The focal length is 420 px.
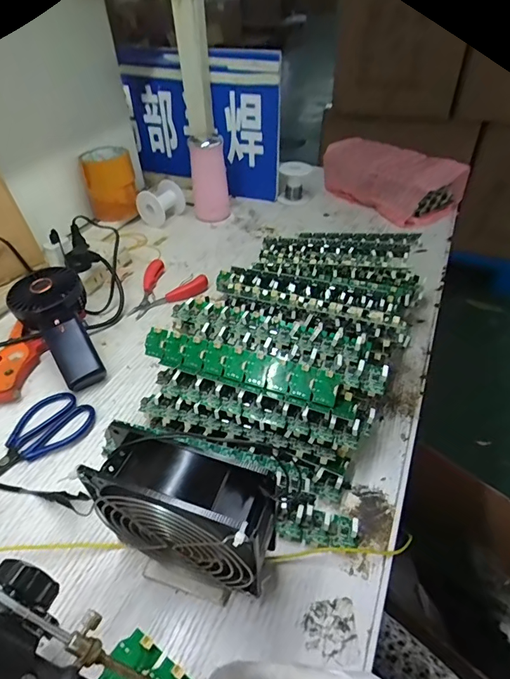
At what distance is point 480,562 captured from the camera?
2.702 feet

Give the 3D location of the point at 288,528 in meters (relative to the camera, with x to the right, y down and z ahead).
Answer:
(0.028, 0.156, 0.343)

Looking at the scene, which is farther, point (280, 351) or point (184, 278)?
point (184, 278)

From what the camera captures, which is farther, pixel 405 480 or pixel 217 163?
pixel 217 163

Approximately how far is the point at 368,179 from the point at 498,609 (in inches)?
33.48

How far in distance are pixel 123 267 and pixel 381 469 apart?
47.2 centimetres

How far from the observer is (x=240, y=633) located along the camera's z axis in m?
0.297

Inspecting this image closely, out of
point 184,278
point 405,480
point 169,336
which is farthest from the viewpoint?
point 184,278

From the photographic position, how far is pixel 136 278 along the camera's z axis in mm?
614

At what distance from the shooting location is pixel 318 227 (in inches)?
28.11

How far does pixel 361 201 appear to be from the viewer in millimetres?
767

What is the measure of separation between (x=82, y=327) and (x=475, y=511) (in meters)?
0.812

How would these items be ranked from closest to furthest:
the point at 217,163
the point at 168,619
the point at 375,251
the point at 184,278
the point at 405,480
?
the point at 168,619 → the point at 405,480 → the point at 375,251 → the point at 184,278 → the point at 217,163

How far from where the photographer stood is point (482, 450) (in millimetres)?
1171

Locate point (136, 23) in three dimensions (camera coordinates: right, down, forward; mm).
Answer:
(-191, -511, 672)

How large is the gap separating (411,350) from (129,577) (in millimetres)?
381

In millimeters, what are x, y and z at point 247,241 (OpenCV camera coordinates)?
(-12, -164, 694)

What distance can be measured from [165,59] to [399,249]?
509 mm

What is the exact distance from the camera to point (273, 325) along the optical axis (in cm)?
42.6

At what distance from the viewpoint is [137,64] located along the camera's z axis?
0.721m

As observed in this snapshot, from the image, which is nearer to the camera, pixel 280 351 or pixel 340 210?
pixel 280 351

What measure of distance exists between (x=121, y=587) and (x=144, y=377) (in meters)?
0.216

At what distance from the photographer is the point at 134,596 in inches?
12.50
